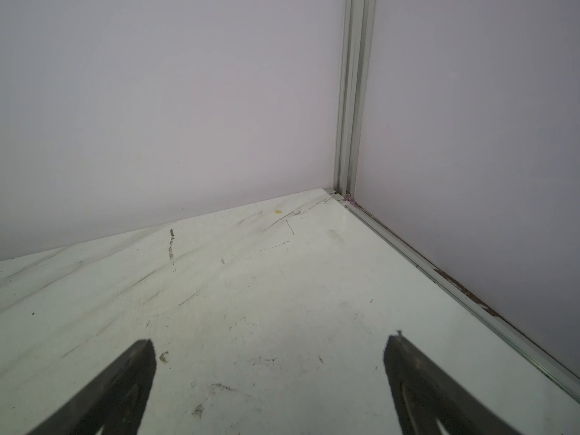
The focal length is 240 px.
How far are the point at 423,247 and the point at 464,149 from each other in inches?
5.49

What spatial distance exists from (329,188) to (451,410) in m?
0.460

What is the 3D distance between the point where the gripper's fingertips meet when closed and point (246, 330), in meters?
0.151

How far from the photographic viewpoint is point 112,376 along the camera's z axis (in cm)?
7.0

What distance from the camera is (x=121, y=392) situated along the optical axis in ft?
0.240

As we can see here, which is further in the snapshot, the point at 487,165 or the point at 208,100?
the point at 208,100

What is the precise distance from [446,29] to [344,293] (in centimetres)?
29.8

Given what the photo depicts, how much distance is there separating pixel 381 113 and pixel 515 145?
18.1cm

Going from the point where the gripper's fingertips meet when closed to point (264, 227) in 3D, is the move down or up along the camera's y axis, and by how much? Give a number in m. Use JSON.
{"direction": "up", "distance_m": 0.035}

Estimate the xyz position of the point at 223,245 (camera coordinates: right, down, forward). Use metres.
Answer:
(-0.094, 0.037, 0.335)

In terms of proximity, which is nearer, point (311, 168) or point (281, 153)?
point (281, 153)

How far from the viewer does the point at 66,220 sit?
344 mm

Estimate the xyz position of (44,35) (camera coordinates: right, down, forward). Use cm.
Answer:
(-29.1, -20.2, 25.5)

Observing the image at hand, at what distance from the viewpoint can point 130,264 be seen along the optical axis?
0.303 metres

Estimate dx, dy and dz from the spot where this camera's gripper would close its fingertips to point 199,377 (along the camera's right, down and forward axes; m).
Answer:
(-0.065, 0.075, 0.102)

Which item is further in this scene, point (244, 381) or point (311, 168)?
point (311, 168)

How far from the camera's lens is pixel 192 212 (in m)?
0.422

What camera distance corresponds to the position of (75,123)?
0.993 ft

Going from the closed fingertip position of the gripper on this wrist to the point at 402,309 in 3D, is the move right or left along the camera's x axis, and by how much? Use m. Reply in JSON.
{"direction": "right", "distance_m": 0.119}

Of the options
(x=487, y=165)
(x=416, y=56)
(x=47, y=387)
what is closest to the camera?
(x=47, y=387)

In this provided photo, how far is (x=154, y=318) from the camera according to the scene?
0.240m

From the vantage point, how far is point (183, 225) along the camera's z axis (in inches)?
14.78

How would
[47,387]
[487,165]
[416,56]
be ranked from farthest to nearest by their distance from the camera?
[416,56] → [487,165] → [47,387]

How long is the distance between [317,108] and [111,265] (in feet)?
1.288

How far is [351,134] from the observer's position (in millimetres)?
454

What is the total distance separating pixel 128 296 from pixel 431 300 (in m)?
0.324

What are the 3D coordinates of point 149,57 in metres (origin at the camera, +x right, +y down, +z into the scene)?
(-0.189, -0.202, 0.306)
